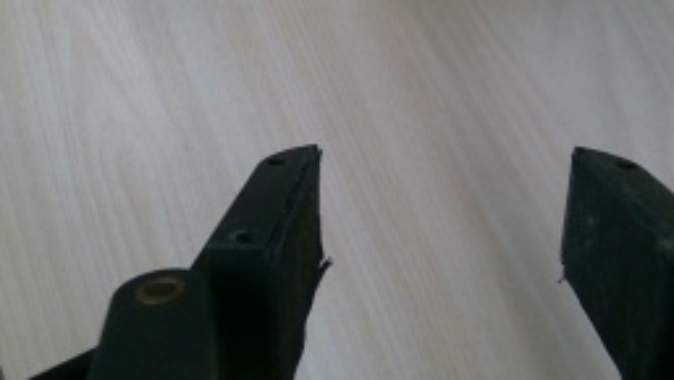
Depth of the spot at pixel (x=19, y=56) from the viewer?
A: 16.9 centimetres
B: 24.1 centimetres
-> B: 24.1 centimetres
Please estimate how far the spot at pixel (x=19, y=56) lies from the spot at pixel (x=192, y=289).
A: 21.5 centimetres
B: 46.7 centimetres
C: 9.9 centimetres
D: 101.6 centimetres
-> A: 21.5 centimetres
is the spot at pixel (x=142, y=1) closer than 9.5 centimetres to the camera
A: No
B: Yes
-> A: No
Give me the depth of the spot at pixel (x=106, y=24).
A: 23.5 centimetres
B: 12.1 centimetres
-> A: 23.5 centimetres
How far is the spot at pixel (x=426, y=342) from me, looking through this camera?
A: 9.6 centimetres
B: 20.7 centimetres
C: 30.5 centimetres
D: 14.1 centimetres
-> B: 20.7 centimetres
Please estimate how far the spot at pixel (x=106, y=24) lies from the spot at pixel (x=87, y=174).
A: 6.1 centimetres
B: 13.0 centimetres
-> A: 6.1 centimetres
What's the distance from my viewpoint to the spot at pixel (x=30, y=121)?
A: 23.8 centimetres
B: 11.0 centimetres
-> A: 23.8 centimetres
Distance from camera to the spot at pixel (x=192, y=289): does it exceed 10 centimetres?
A: No
B: Yes
-> A: No
